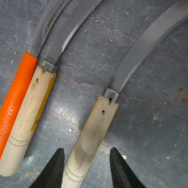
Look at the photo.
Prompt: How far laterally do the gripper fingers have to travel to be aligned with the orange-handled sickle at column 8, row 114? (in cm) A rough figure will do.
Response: My estimate is 9 cm to the left.

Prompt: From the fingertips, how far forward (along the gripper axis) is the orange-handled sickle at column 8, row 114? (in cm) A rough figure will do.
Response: Roughly 4 cm ahead of the tips.

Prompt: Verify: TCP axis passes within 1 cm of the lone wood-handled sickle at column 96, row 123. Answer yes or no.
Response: no

